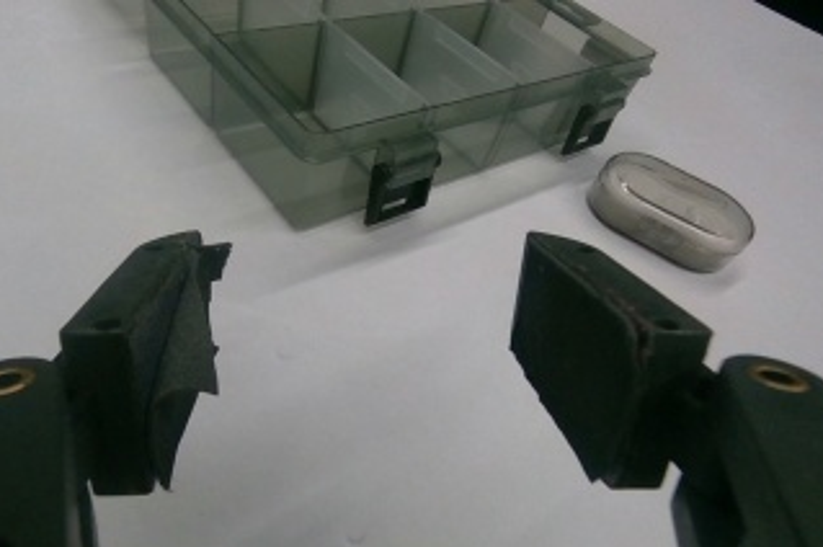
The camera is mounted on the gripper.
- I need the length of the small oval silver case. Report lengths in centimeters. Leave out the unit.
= 6
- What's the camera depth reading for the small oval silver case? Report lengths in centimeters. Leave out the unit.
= 22
